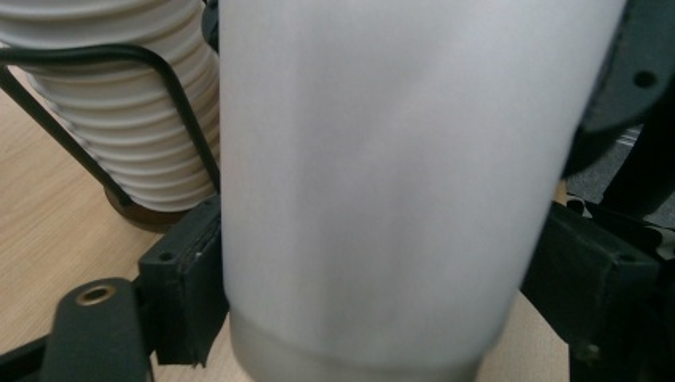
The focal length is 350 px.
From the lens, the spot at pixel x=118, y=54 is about 132 mm away.
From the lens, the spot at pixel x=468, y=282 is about 61 mm away.
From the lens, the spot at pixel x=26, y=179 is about 249 mm away.
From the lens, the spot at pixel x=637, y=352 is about 62 mm away.
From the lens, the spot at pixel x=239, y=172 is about 63 mm away.
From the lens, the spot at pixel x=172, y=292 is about 65 mm away.
